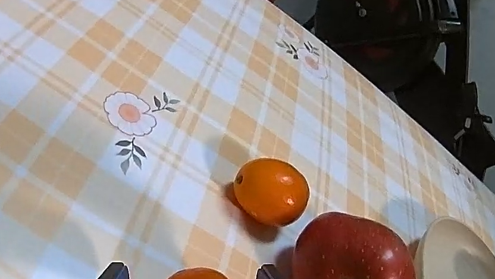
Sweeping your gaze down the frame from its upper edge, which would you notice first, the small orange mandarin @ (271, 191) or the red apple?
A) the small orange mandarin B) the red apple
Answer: A
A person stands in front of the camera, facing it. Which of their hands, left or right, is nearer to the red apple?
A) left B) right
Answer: A
